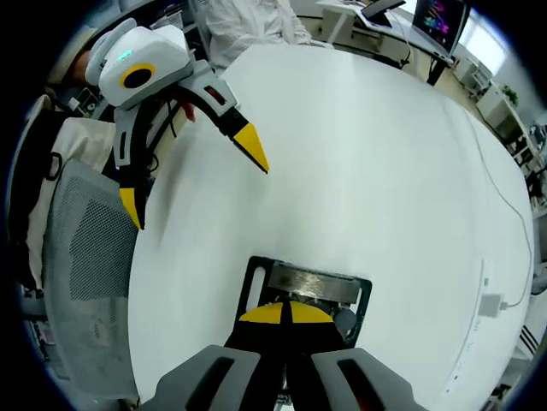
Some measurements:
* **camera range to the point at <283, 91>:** 252 millimeters.
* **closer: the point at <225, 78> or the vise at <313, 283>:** The vise at <313, 283>.
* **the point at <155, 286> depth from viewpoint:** 187 millimeters.
